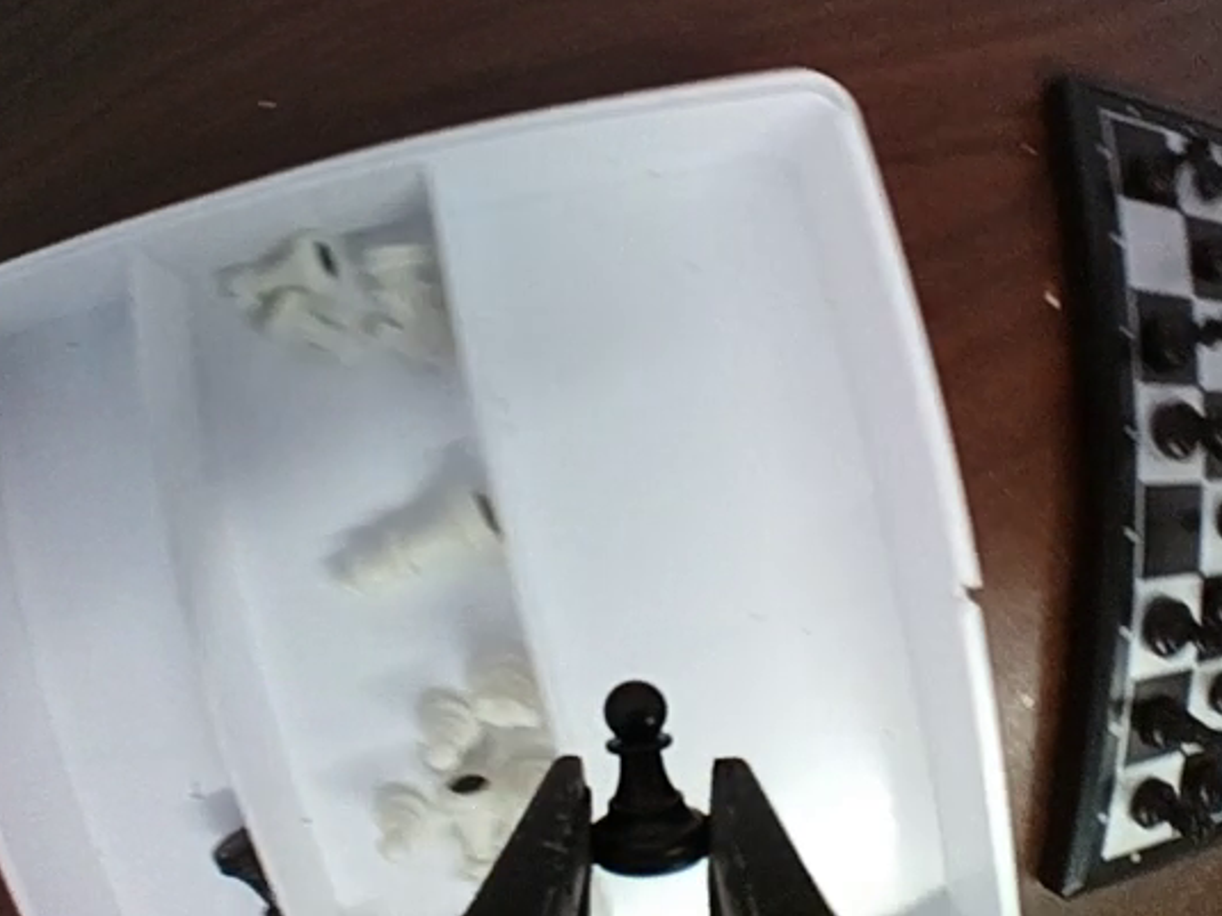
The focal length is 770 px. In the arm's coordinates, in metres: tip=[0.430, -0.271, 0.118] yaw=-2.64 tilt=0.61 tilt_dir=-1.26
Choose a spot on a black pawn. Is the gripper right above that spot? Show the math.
Black pawn: at (652, 832)
Going straight down, the gripper lands at: (652, 789)
Error right in the picture ~ 0.000 m
Error up in the picture ~ -0.001 m
Picture right, in the arm's axes = (cos(yaw), sin(yaw)) = (cos(-2.64), sin(-2.64)) = (-0.877, -0.481)
Picture up, in the arm's axes = (-sin(yaw), cos(yaw)) = (0.481, -0.877)
Move = error right * picture right + error up * picture up = 0.000 * (-0.877, -0.481) + (-0.001) * (0.481, -0.877) = (0.000, 0.001) m
New position = tip + move = (0.430, -0.271) + (0.000, 0.001) = (0.430, -0.270) m
Distance to move = sqrt(0.000**2 + 0.001**2) = 0.001 m
Lined up (within 0.02 m)? 0.001 < 0.02, so yes
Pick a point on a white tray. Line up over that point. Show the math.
White tray: at (693, 398)
Going straight down, the gripper lands at: (652, 789)
Error right in the picture ~ 0.025 m
Error up in the picture ~ 0.070 m
Picture right, in the arm's axes = (cos(yaw), sin(yaw)) = (cos(-2.64), sin(-2.64)) = (-0.877, -0.481)
Picture up, in the arm's axes = (-sin(yaw), cos(yaw)) = (0.481, -0.877)
Move = error right * picture right + error up * picture up = 0.025 * (-0.877, -0.481) + 0.070 * (0.481, -0.877) = (0.012, -0.073) m
New position = tip + move = (0.430, -0.271) + (0.012, -0.073) = (0.442, -0.344) m
Distance to move = sqrt(0.012**2 + (-0.073)**2) = 0.074 m
Lined up to begin with (within 0.02 m)? 0.074 >= 0.02, so no
